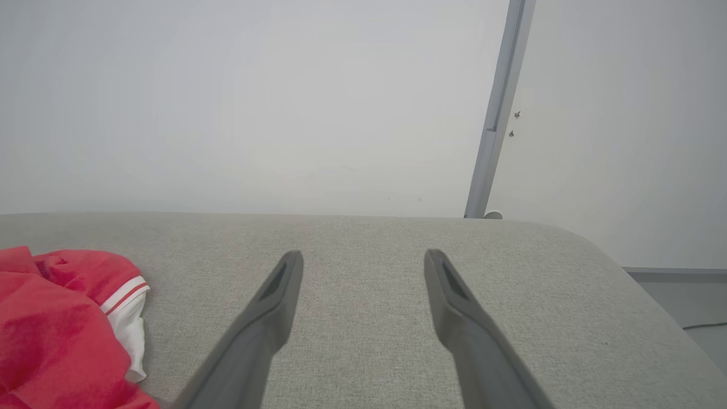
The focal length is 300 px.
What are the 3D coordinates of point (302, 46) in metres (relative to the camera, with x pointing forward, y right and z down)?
(0.499, -0.101, -0.263)

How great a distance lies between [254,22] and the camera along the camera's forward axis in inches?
18.86

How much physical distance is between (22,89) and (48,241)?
0.353m

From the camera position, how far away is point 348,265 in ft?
1.142

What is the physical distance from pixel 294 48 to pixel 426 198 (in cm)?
37.8

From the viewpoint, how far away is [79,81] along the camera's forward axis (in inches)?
20.12

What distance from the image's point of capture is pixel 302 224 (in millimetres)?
430

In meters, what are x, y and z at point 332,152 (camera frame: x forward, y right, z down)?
(0.588, -0.061, -0.101)

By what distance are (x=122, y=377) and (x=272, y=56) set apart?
18.89 inches

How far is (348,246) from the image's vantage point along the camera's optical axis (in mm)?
383

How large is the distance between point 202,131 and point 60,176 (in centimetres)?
34.1

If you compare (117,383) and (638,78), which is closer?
(117,383)

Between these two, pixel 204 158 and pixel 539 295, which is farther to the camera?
pixel 204 158

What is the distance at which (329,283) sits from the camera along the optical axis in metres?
0.320

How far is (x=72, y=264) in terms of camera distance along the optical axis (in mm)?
267

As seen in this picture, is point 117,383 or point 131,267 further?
point 131,267

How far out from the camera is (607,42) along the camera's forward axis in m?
0.553

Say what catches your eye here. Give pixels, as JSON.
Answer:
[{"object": "dark cable", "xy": [715, 324]}]
